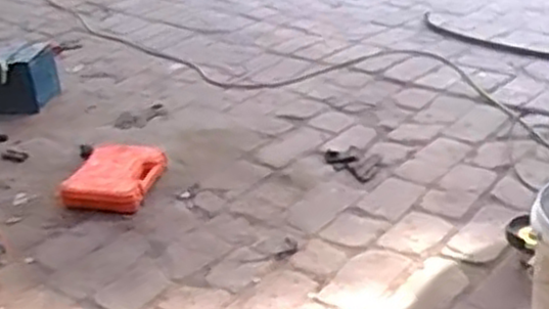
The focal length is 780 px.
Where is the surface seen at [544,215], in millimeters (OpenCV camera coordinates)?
(449, 101, 1299)

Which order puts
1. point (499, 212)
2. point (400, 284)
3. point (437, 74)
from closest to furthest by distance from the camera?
point (400, 284), point (499, 212), point (437, 74)

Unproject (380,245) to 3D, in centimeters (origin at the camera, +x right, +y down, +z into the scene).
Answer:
(22.7, 19.3, 166.1)

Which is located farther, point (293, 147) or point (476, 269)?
point (293, 147)

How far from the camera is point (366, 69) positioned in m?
2.606

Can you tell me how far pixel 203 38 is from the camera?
2.937m

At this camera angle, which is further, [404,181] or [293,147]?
[293,147]

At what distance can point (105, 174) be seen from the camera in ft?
6.242

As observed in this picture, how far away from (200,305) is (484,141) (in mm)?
942

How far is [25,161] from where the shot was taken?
6.980 feet

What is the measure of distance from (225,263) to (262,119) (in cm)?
75.3

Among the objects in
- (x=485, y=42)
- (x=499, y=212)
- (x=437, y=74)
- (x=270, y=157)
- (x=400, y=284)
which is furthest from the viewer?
(x=485, y=42)

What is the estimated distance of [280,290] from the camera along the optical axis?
60.96 inches

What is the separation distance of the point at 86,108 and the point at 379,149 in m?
0.971

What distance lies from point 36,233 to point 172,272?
39.5 centimetres

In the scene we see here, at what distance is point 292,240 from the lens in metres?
1.693

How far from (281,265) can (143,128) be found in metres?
0.816

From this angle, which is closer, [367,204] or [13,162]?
[367,204]

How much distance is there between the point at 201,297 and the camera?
1.541 metres

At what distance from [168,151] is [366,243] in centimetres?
70.6

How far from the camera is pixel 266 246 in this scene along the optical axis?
1.689 metres

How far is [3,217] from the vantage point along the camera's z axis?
1.853 metres

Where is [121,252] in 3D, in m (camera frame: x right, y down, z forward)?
(-0.336, 0.214, 1.708)
